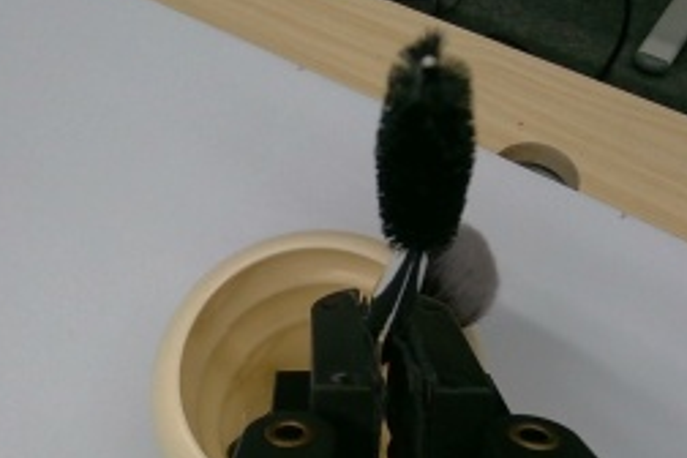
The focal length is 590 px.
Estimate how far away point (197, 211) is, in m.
0.319
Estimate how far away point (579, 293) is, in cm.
27.6
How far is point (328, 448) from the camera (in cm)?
7.2
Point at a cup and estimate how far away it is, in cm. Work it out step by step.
Position in the image: (216, 350)
Edge pixels: (159, 446), (327, 232)
Size in the image = √((327 - 159)² + (446 - 232)²) = 272 px
Actual size ≈ 8.4 cm
Depth = focal length × actual size / size in the image = 590 × 8.4 / 272 = 18.2 cm
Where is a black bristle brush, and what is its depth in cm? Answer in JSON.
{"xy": [421, 145], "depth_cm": 8.2}
